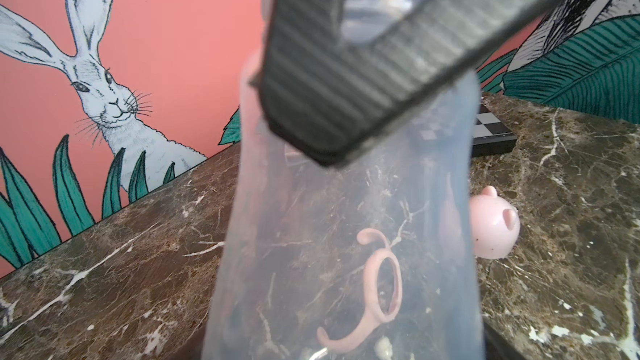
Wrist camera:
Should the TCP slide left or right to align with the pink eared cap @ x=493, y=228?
right
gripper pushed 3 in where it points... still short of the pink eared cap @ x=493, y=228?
yes
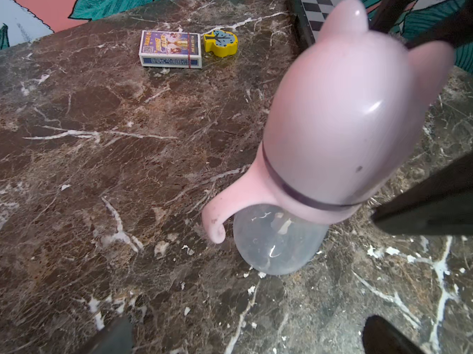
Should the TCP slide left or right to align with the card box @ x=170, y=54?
left
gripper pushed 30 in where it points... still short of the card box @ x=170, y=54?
no
